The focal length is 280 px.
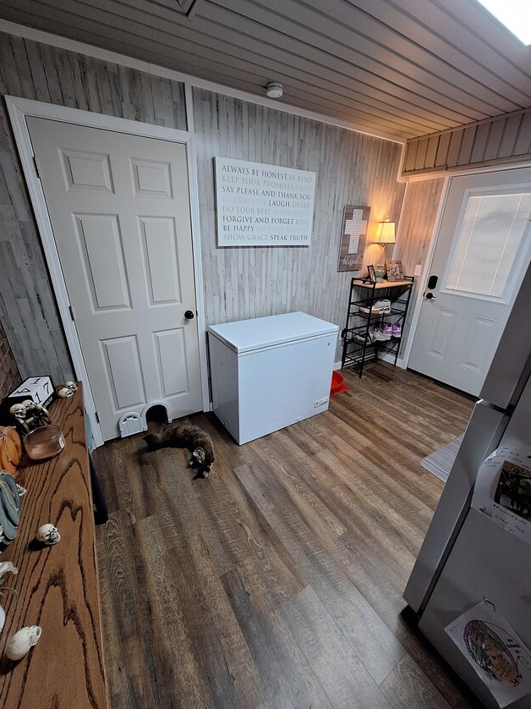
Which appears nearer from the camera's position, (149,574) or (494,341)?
(149,574)

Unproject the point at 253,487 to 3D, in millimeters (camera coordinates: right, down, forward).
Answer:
(-77, 841, 1786)

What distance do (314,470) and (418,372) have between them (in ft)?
6.77

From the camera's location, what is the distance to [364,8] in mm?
1178

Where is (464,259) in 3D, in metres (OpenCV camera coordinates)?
(1.90, -0.91, 2.69)

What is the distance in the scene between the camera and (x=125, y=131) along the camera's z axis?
1623 mm

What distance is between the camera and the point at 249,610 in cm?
121

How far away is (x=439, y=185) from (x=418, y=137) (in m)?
0.52

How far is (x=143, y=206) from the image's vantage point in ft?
5.87

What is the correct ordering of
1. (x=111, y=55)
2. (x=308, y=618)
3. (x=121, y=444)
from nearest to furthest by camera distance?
(x=308, y=618) → (x=111, y=55) → (x=121, y=444)

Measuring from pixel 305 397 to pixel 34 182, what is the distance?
218cm

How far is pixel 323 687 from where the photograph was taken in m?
1.01

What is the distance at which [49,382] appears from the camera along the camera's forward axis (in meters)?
1.48

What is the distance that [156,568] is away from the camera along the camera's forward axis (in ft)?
4.41

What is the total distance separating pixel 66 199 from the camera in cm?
158

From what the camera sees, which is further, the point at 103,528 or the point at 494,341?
the point at 494,341

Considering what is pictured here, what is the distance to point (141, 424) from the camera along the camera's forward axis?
221cm

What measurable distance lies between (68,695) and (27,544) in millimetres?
404

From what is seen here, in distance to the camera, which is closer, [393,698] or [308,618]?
[393,698]

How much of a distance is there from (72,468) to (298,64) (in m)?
2.28

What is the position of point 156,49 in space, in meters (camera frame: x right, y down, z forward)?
(-0.57, -1.58, 1.46)

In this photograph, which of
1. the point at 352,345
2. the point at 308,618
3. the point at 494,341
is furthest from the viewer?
the point at 352,345

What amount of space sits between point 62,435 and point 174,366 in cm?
107
